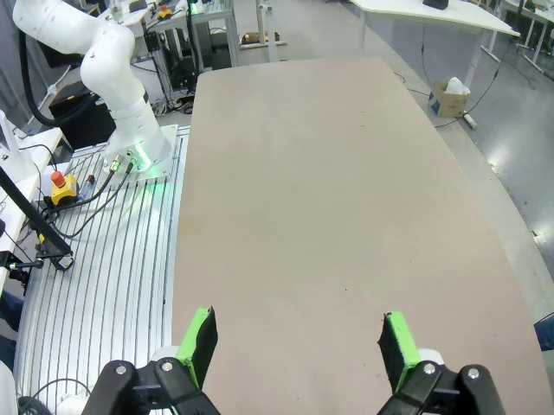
How do the spot at pixel (355, 41) and the spot at pixel (249, 290) compare, which is closer to the camera?
[a] the spot at pixel (355, 41) [b] the spot at pixel (249, 290)
=> b
what depth is the spot at pixel (523, 169) at
[a] 130.6 inches [b] 68.7 inches [c] 248.2 inches [d] 471.9 inches
=> b
how far apart the spot at pixel (249, 290) and the spot at pixel (355, 41)
[a] 258.9 inches [b] 68.2 inches [c] 35.0 inches [d] 132.9 inches
=> d
Which of the spot at pixel (331, 255) or the spot at pixel (83, 248) is the shorter distance from the camera?
[a] the spot at pixel (83, 248) [b] the spot at pixel (331, 255)
=> b
The spot at pixel (346, 226) and the spot at pixel (360, 139): which of them is farther from the lens?
[a] the spot at pixel (346, 226) [b] the spot at pixel (360, 139)
=> b
